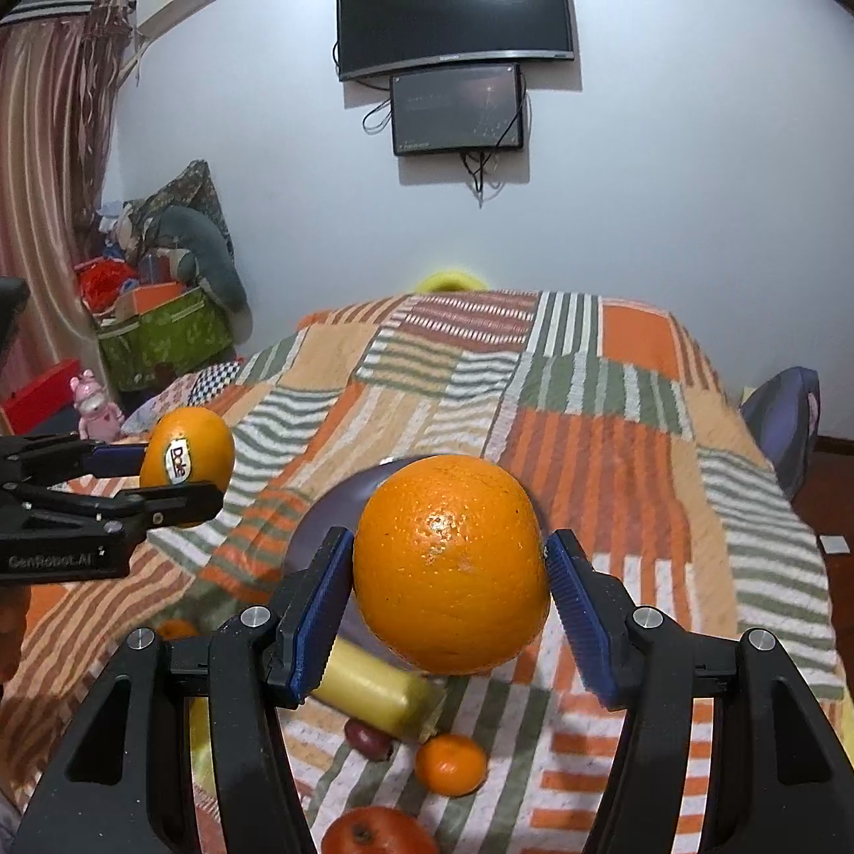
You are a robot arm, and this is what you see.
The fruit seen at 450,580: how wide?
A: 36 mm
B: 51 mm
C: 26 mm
B: 51 mm
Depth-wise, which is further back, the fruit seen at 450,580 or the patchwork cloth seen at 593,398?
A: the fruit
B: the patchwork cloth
B: the patchwork cloth
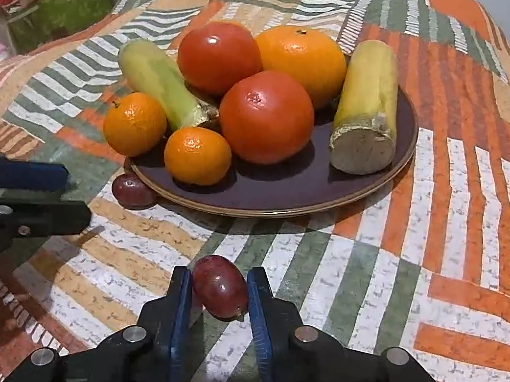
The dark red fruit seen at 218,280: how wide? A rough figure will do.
19 mm
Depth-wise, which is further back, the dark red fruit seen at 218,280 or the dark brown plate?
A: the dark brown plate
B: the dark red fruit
A: the dark brown plate
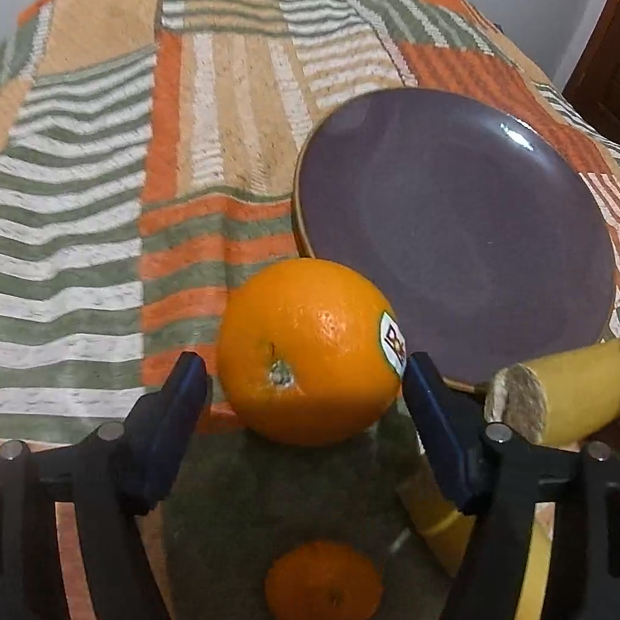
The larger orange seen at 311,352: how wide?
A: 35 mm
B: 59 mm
B: 59 mm
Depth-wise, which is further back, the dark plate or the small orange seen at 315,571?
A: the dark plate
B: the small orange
A: the dark plate
